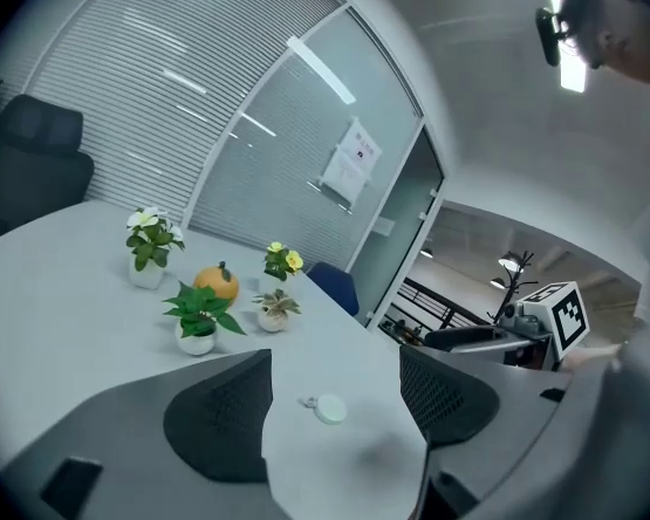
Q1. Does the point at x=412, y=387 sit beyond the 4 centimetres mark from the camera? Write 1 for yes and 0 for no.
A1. 1

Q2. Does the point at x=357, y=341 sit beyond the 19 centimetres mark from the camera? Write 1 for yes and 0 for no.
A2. 1

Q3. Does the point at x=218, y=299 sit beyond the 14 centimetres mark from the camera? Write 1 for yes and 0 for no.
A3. 1

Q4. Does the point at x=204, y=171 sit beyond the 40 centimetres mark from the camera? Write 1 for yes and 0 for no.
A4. 1

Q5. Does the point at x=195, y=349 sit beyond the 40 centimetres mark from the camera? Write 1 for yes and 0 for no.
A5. 0

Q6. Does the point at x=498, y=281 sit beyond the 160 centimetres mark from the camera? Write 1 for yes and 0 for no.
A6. 1

